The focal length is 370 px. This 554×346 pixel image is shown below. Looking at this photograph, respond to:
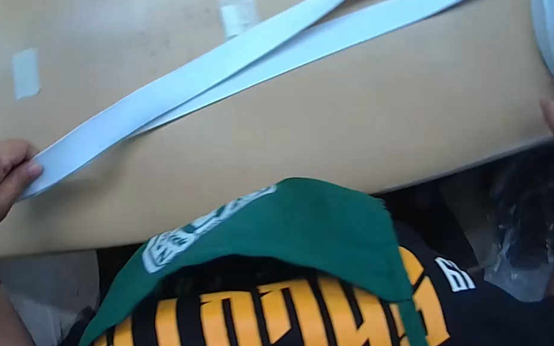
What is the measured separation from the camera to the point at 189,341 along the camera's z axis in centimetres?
17.9

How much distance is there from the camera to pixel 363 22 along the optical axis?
33.1 cm

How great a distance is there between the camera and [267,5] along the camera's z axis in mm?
331

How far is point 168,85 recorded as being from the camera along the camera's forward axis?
31.6cm

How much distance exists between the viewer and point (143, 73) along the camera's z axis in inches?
13.13

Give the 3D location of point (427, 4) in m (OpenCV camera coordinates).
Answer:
(0.160, -0.166, 0.327)

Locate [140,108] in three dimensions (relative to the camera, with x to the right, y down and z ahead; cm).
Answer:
(-12.2, -5.7, 31.2)

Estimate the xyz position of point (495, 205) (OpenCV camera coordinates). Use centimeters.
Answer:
(38.6, 6.8, 56.4)

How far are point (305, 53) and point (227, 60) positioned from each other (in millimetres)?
73

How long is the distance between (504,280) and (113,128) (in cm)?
65.2

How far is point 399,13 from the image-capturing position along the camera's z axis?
0.33 metres

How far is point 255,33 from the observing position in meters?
0.33

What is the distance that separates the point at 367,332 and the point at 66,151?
0.28 m

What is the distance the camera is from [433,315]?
179 mm

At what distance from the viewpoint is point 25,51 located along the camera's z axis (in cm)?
31.8
